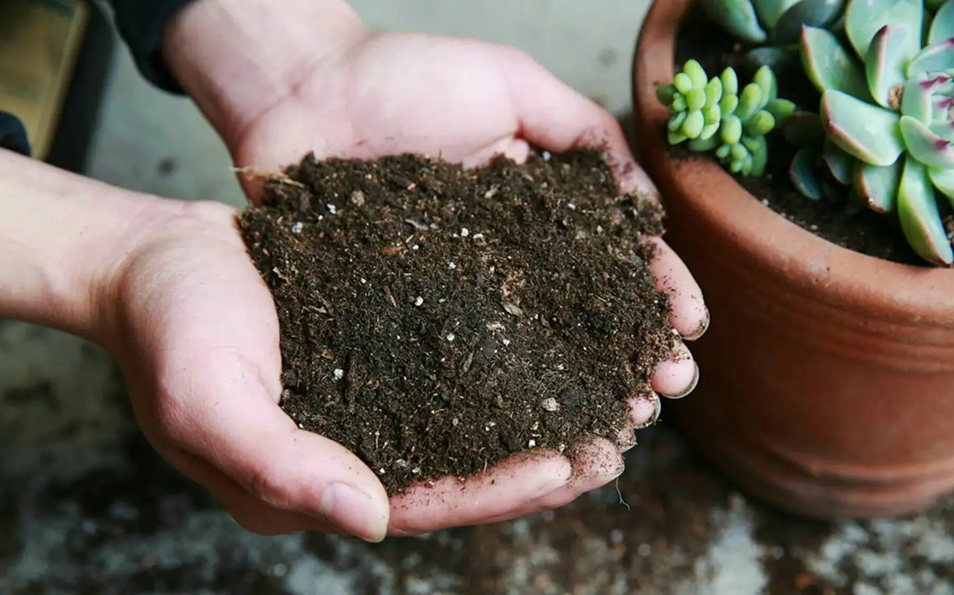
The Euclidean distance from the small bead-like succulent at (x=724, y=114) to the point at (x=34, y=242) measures 207 mm.
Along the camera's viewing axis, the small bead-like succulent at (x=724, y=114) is 374 mm out.
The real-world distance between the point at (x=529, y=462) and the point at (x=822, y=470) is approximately 141 mm.
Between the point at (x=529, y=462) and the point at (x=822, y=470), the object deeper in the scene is the point at (x=822, y=470).
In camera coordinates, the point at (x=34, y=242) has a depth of 368 mm.
